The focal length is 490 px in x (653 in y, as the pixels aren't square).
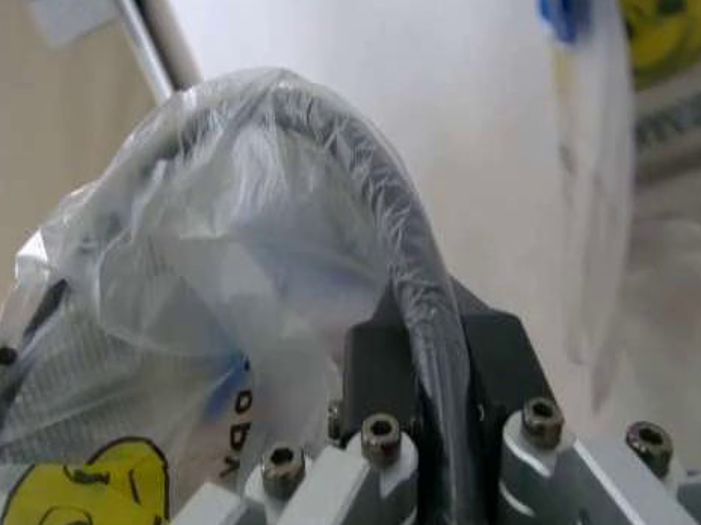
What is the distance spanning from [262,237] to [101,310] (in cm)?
7.0

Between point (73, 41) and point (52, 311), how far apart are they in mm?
2347

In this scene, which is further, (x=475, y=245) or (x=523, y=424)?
(x=475, y=245)

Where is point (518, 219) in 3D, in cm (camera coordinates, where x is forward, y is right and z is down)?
(50.4, 17.4, -3.3)

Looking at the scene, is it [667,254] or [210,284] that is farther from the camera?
[667,254]

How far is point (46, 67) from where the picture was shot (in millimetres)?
2098

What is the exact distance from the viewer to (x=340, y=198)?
144 millimetres

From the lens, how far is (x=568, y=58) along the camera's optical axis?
0.360 m

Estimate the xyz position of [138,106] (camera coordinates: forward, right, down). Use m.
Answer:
(2.251, -0.939, -0.517)

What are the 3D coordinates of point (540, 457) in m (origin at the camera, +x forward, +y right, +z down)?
(0.084, 0.034, 0.026)

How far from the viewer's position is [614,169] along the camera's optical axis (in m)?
0.305

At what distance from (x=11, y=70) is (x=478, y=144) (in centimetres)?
217.5

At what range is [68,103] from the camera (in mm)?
2127

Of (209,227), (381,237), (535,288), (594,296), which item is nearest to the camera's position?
(381,237)

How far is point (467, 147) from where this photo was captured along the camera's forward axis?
0.526 metres

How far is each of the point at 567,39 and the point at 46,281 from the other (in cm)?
33.2

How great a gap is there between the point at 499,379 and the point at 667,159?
34.8cm

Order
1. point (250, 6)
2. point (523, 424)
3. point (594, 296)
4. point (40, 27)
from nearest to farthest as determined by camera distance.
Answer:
point (523, 424) → point (594, 296) → point (250, 6) → point (40, 27)

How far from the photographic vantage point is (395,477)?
0.085 m

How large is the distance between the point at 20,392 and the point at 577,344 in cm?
47.5

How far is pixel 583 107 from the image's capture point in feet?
1.150

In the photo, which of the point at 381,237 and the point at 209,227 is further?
the point at 209,227

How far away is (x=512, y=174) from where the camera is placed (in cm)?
49.2
